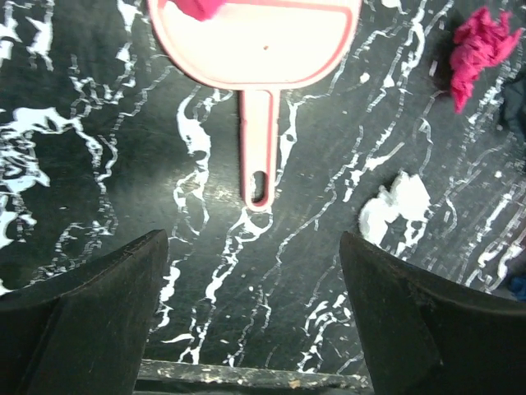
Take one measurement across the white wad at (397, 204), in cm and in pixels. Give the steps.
Actual size: about 6.0 cm
Endpoints: (358, 225), (426, 190)
Apparent size = sqrt((426 - 358)^2 + (225 - 190)^2) = 76 px
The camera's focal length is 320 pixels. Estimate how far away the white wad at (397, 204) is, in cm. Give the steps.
Depth = focal length * actual size / apparent size = 320 * 6.0 / 76 = 25.3 cm
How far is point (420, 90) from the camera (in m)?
0.237
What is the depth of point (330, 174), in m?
0.240
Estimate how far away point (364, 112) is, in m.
0.229
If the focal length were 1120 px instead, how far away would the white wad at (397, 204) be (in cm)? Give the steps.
Depth = focal length * actual size / apparent size = 1120 * 6.0 / 76 = 88.4 cm
